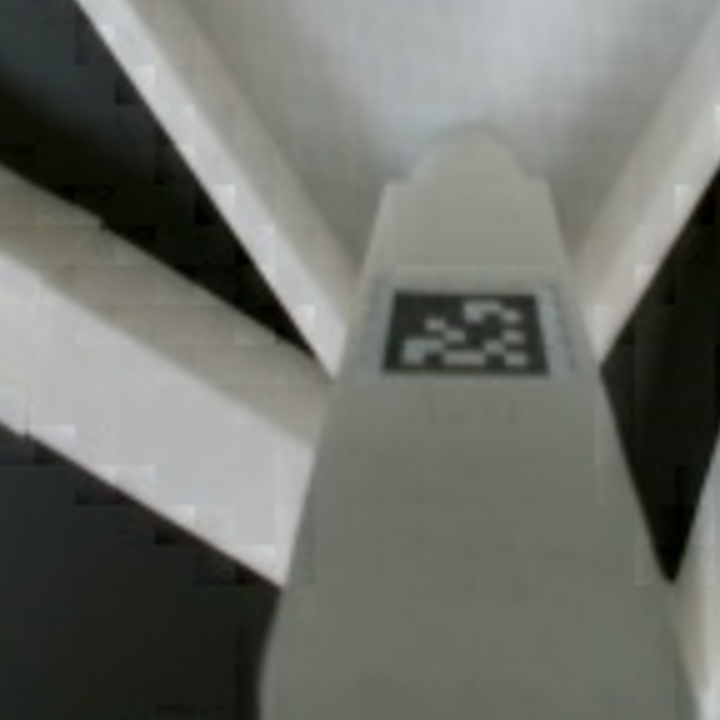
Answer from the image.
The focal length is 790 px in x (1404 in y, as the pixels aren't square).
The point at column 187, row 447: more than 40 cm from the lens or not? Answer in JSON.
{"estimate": false}
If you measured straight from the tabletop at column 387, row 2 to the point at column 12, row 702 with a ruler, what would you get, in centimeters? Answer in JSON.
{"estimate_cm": 15.2}
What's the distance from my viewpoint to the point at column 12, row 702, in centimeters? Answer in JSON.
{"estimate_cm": 22.8}
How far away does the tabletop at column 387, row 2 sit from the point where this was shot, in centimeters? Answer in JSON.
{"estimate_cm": 17.8}
